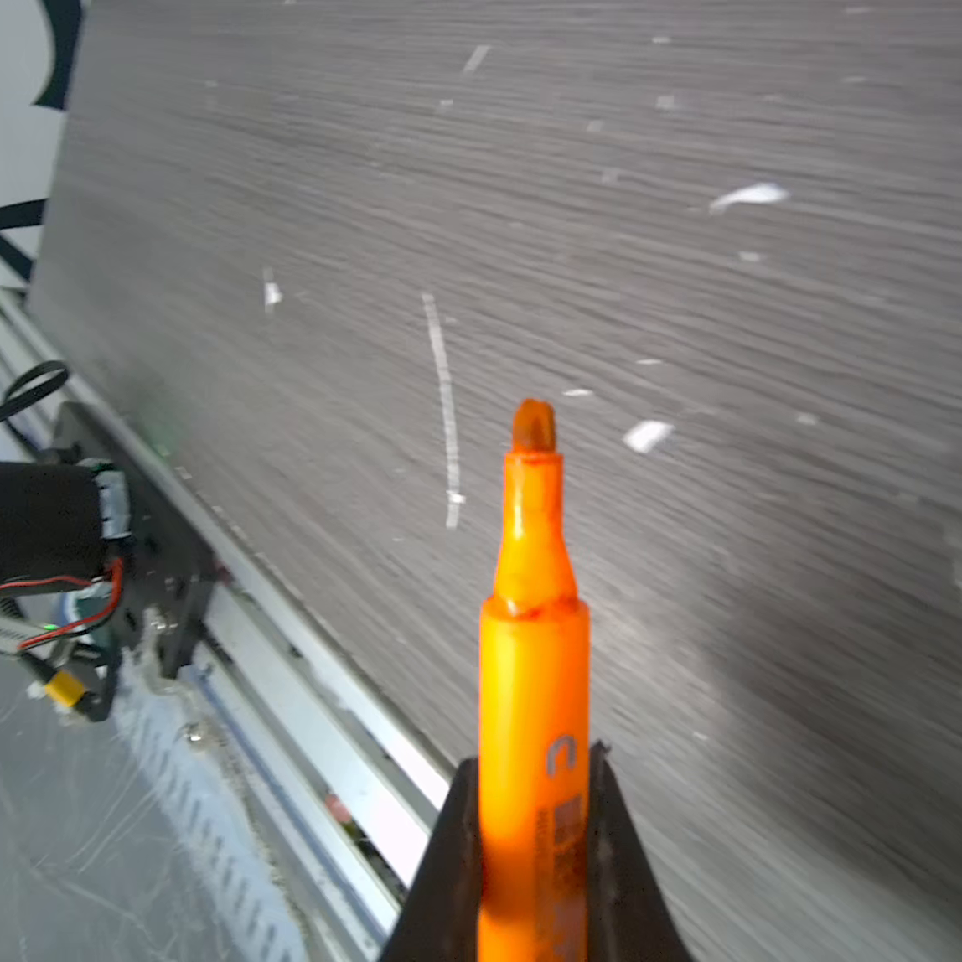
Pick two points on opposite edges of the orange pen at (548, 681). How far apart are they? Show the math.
Physical size ≈ 1.4 cm
Endpoints: (480, 680), (588, 682)
Size in the image = sqrt((588 - 480)^2 + (682 - 680)^2) = 108 px
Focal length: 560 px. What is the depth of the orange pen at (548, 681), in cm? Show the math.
Depth = focal length * physical size / size in the image = 560 * 1.4 / 108 = 7.3 cm
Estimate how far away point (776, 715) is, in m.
0.13
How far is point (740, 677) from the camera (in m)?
0.13
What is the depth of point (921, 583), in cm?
11.6
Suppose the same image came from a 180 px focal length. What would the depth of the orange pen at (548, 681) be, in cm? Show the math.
Depth = focal length * physical size / size in the image = 180 * 1.4 / 108 = 2.3 cm
